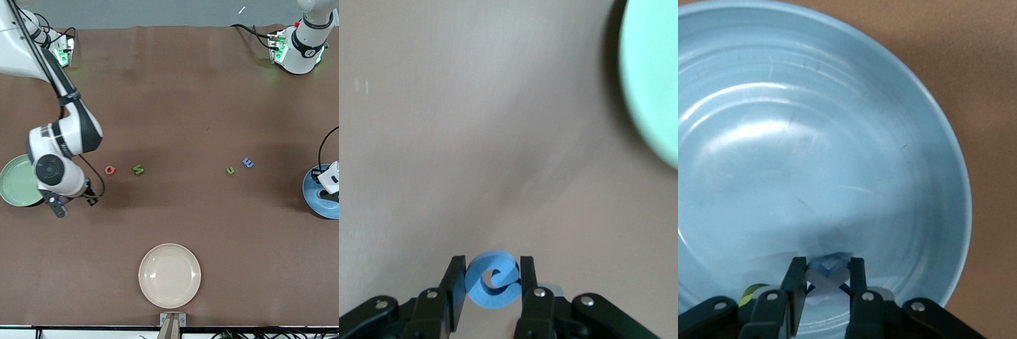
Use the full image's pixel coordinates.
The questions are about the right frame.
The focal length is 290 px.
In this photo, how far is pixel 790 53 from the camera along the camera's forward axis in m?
0.131

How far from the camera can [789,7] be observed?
0.360ft

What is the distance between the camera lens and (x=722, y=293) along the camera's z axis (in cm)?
17.4

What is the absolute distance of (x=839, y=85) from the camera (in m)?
0.136

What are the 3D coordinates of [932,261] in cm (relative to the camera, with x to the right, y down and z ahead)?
(4.4, 4.7, 14.9)

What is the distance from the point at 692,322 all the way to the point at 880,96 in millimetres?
116

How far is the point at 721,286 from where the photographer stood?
0.566 ft

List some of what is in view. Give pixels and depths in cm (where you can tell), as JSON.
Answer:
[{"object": "green letter", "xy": [750, 294]}, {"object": "pale blue letter", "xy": [828, 272], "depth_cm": 15.4}]

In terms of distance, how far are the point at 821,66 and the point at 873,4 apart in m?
0.037

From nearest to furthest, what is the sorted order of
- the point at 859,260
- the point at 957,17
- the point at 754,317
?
the point at 754,317 < the point at 957,17 < the point at 859,260

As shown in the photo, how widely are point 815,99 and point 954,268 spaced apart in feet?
0.346

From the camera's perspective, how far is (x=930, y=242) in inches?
5.89

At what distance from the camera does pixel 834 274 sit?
0.148 metres

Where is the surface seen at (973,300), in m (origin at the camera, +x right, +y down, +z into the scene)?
(0.076, 0.079, 0.174)

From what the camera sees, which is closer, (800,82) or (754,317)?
(754,317)

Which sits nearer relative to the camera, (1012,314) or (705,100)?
(705,100)

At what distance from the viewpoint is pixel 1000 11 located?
0.431 ft

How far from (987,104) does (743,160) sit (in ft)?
0.413
